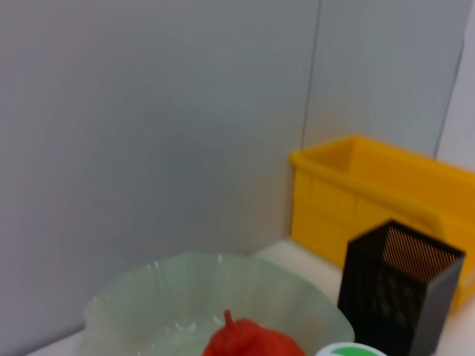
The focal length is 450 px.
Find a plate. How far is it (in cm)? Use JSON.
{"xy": [148, 289], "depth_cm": 41.9}
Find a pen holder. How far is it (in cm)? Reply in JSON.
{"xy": [397, 297], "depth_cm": 36.0}
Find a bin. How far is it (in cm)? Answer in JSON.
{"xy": [371, 185], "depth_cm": 48.1}
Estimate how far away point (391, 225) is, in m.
0.43
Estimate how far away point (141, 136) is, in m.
0.41
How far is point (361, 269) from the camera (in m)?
0.38
